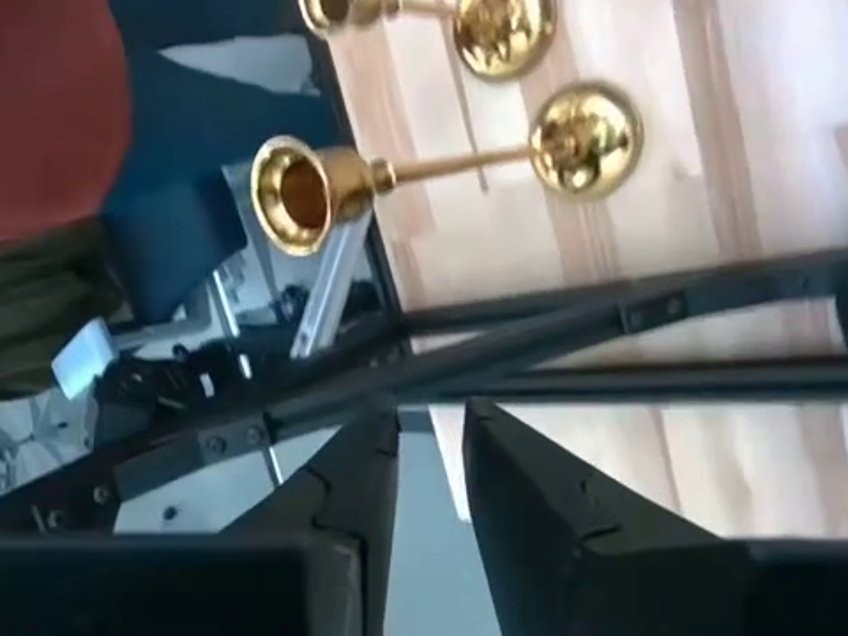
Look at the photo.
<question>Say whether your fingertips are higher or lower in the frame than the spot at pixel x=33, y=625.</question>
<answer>higher</answer>
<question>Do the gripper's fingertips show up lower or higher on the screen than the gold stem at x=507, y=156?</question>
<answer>lower</answer>
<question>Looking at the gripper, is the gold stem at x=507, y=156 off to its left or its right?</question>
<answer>right</answer>
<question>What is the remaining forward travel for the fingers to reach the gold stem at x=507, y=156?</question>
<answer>around 27.6 centimetres</answer>
